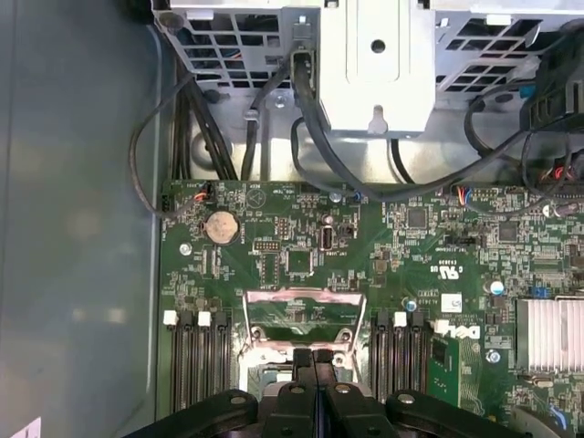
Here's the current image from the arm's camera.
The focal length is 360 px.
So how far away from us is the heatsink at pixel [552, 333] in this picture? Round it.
Roughly 22 cm from the viewpoint.
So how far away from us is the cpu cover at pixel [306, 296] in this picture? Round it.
Roughly 23 cm from the viewpoint.
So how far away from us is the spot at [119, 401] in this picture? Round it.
Roughly 18 cm from the viewpoint.
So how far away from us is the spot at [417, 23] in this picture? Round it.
Roughly 15 cm from the viewpoint.
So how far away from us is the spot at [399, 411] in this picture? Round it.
Roughly 10 cm from the viewpoint.
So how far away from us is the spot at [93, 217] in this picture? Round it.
Roughly 15 cm from the viewpoint.
